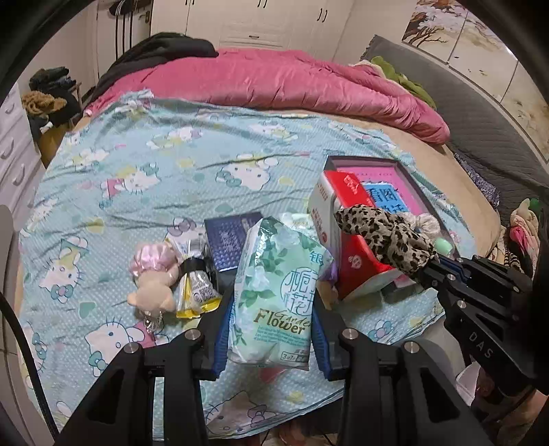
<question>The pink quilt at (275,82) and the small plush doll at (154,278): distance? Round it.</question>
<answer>about 0.62 metres</answer>
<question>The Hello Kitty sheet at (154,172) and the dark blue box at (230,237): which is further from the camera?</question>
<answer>the Hello Kitty sheet</answer>
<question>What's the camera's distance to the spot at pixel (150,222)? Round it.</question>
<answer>about 0.27 metres</answer>
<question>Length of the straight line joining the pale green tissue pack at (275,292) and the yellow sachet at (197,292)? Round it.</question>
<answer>about 0.15 metres</answer>
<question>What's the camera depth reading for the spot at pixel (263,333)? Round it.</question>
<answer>about 0.09 metres</answer>
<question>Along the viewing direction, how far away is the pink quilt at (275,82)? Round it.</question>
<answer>about 0.51 metres</answer>
